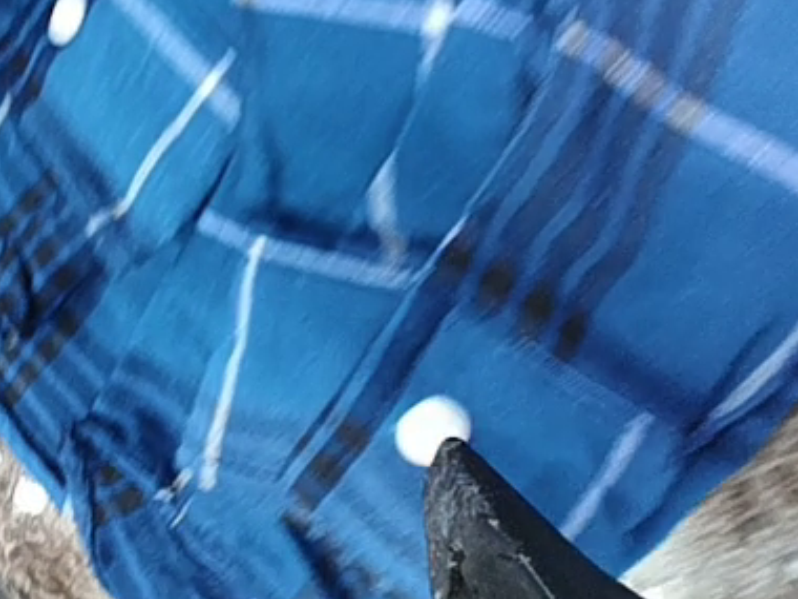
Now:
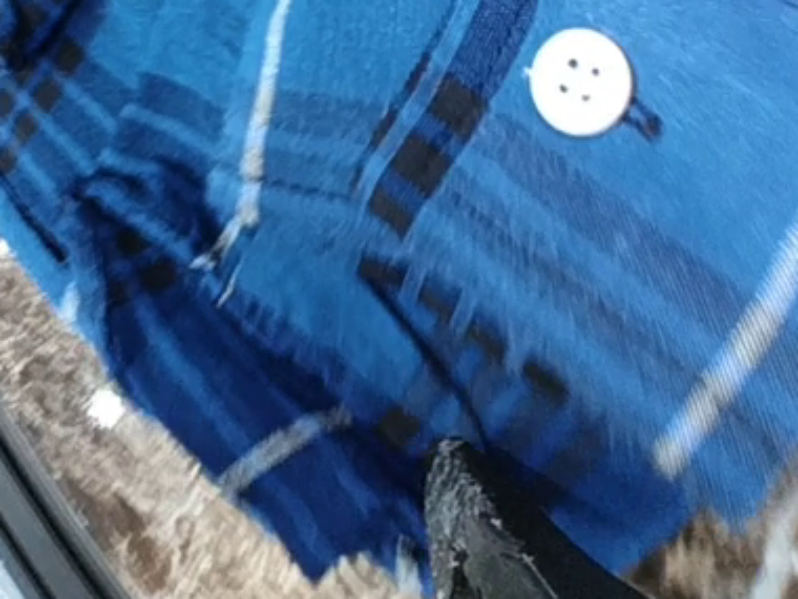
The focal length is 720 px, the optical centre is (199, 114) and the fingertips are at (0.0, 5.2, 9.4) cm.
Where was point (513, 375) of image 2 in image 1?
[379, 595]
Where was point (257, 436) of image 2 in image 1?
out of view
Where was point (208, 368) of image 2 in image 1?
[155, 580]
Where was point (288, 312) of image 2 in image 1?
[222, 533]
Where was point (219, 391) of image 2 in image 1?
[160, 597]
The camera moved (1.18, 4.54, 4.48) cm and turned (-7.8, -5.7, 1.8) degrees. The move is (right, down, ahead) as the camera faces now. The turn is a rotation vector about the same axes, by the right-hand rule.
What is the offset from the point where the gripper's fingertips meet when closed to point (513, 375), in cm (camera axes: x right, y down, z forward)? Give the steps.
Match in image 1: (379, 595)
Lens distortion: too large to triangulate
Depth ~ 8.7 cm
Right of the camera ~ 4.2 cm
Down from the camera ~ 3.5 cm
From the fingertips = (right, down, depth) - fingertips = (4.2, 3.5, 8.7) - (0.0, 5.2, 9.4) = (4.2, -1.7, -0.7) cm
Between the fingers? maybe
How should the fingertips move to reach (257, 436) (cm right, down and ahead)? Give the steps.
Match in image 1: out of view, so can't triangulate
Depth ~ 10.3 cm
Right of the camera ~ 0.9 cm
Down from the camera ~ 4.9 cm
From the fingertips = (right, down, depth) - fingertips = (0.9, 4.9, 10.3) - (0.0, 5.2, 9.4) = (0.9, -0.3, 0.9) cm
Between the fingers? maybe
